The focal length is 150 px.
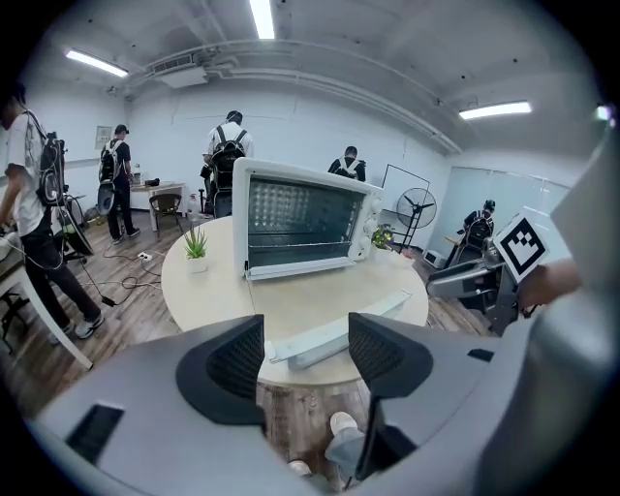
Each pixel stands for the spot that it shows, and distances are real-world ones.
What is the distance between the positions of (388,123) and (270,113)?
2400mm

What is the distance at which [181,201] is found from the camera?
7.979 ft

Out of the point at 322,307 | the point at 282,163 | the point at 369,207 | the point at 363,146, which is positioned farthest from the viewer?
the point at 363,146

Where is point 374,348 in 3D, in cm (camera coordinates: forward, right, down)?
(6.4, 3.5, 5.5)

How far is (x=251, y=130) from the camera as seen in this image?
220.5 cm

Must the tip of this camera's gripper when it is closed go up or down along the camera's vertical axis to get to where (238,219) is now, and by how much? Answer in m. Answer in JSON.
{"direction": "up", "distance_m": 0.102}

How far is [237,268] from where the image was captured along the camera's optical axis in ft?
1.020

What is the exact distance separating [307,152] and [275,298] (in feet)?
9.404

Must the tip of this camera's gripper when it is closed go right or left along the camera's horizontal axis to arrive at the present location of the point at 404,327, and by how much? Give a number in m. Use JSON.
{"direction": "right", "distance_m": 0.042}

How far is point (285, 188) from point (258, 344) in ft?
0.967

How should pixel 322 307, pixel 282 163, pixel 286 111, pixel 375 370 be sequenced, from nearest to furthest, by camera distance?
1. pixel 375 370
2. pixel 282 163
3. pixel 322 307
4. pixel 286 111

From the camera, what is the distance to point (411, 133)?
2.384m

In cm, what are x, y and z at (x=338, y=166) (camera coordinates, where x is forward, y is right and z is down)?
(182.1, 40.9, -107.1)

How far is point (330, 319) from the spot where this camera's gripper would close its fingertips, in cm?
20.4

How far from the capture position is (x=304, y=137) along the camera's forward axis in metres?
2.369

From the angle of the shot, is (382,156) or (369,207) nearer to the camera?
(369,207)

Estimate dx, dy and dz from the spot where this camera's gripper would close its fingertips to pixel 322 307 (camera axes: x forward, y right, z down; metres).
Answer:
(0.198, 0.022, 0.086)

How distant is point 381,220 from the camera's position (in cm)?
292.4

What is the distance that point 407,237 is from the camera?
10.163 feet

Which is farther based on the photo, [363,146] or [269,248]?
[363,146]

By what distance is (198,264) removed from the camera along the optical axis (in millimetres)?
311

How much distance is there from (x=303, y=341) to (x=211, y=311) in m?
0.197

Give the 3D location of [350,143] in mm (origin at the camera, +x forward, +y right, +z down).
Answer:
(2469, 817, -1981)

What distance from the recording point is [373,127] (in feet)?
7.696

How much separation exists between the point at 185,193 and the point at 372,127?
4035 mm

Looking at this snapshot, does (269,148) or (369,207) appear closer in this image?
(369,207)

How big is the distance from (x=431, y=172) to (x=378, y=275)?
13.256ft
